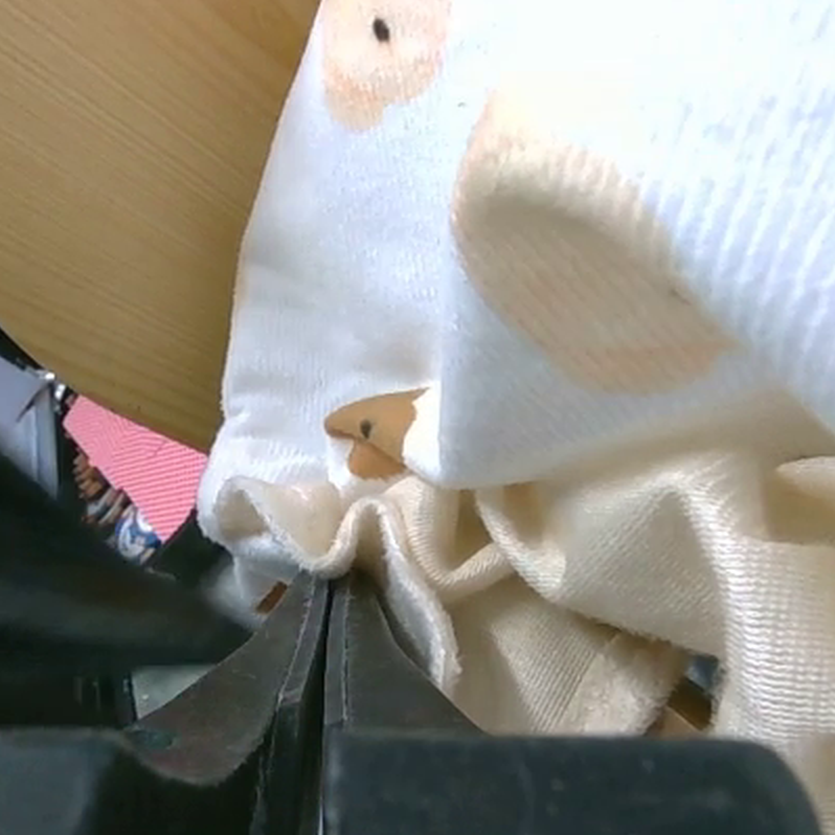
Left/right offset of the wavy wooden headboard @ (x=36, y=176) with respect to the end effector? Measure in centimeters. Left 6.3 centimeters
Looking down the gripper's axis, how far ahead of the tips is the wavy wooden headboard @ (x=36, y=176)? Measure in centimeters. Roughly 7.4 centimeters
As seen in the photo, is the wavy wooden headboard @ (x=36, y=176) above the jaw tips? Yes
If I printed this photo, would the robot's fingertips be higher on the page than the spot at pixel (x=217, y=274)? No
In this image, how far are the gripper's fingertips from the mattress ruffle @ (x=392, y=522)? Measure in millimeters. Roughly 28 millimeters
